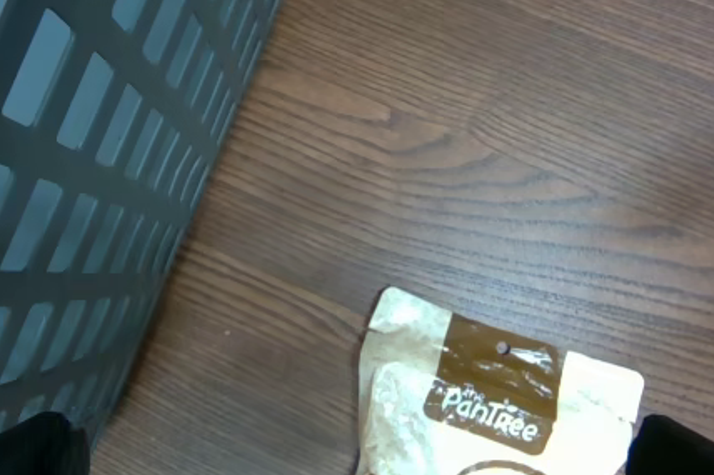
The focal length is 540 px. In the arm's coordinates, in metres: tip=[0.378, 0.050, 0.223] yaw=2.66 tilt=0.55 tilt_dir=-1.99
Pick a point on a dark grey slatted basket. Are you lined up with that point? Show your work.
Dark grey slatted basket: at (27, 77)
Where the gripper would land: (351, 349)
Error right in the image ≈ -0.072 m
Error up in the image ≈ 0.075 m
Image right, in the arm's axes = (cos(yaw), sin(yaw)) = (cos(2.66), sin(2.66)) = (-0.886, 0.463)
Image up, in the arm's axes = (-sin(yaw), cos(yaw)) = (-0.463, -0.886)
Move = error right · image right + error up · image up = -0.072 · (-0.886, 0.463) + 0.075 · (-0.463, -0.886) = (0.029, -0.100) m
New position = tip + move = (0.378, 0.050) + (0.029, -0.100) = (0.407, -0.050) m
Distance to move = √(0.029² + (-0.100)²) = 0.104 m
Lined up (within 0.02 m)? 0.104 ≥ 0.02, so no
